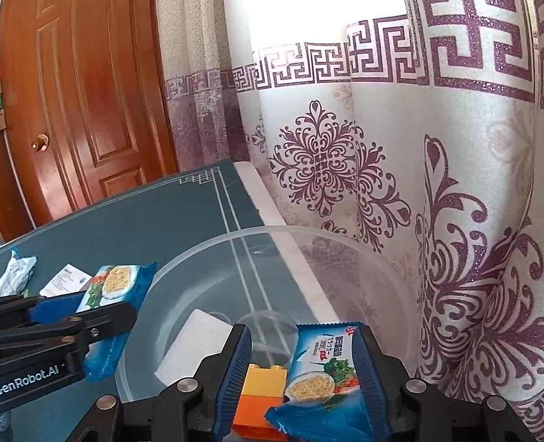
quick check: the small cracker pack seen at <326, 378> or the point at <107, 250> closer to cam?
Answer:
small cracker pack seen at <326, 378>
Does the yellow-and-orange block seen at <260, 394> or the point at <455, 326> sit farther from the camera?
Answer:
yellow-and-orange block seen at <260, 394>
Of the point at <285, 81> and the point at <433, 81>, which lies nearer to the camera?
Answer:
point at <433, 81>
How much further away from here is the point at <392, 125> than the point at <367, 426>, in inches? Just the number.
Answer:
3.0
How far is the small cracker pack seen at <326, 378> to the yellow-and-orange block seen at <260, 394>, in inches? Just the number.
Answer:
1.5
